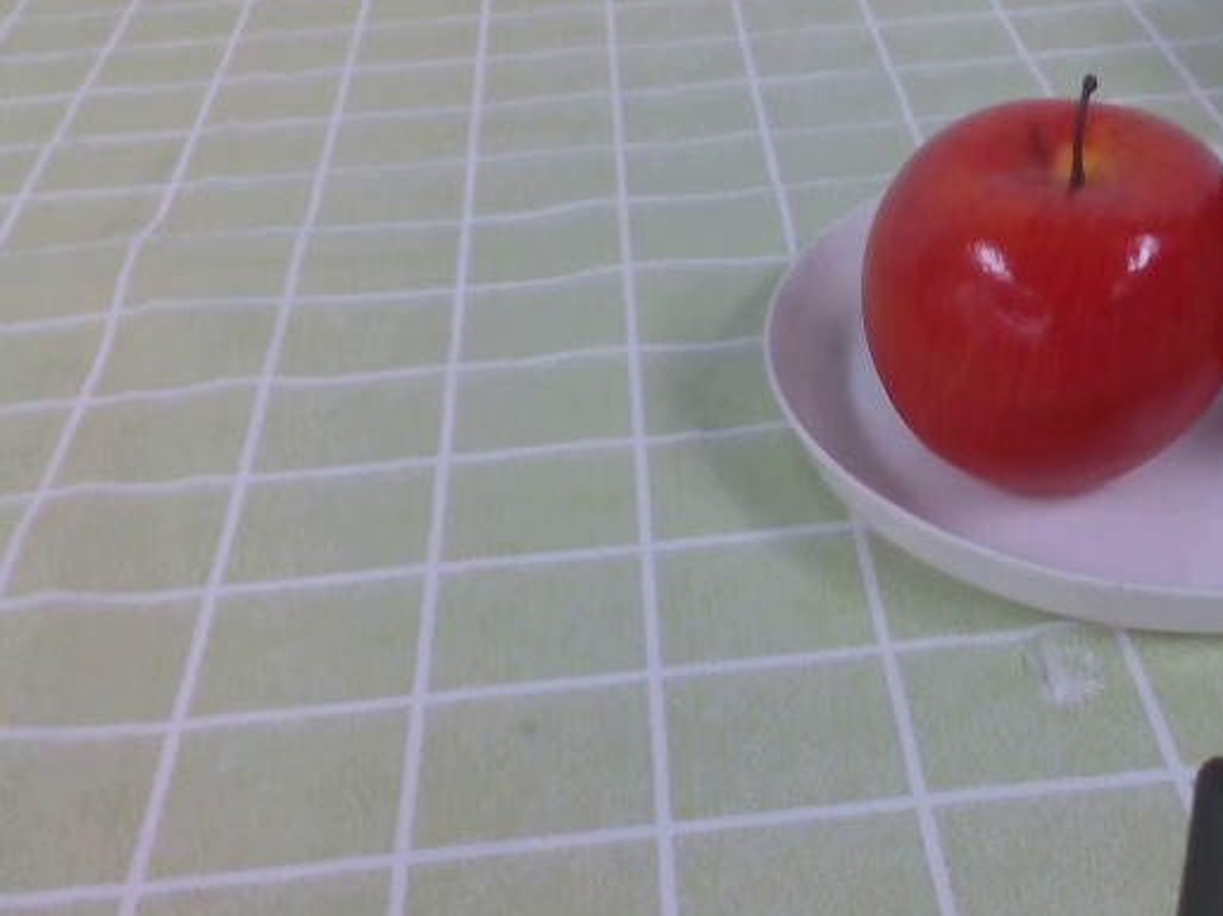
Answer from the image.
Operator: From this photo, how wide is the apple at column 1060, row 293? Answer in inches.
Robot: 3.1 inches
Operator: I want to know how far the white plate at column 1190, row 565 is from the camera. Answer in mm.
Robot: 303 millimeters
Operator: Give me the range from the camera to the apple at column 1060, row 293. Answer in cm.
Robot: 27.6 centimeters
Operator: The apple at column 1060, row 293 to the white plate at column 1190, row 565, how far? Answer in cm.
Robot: 6.7 centimeters
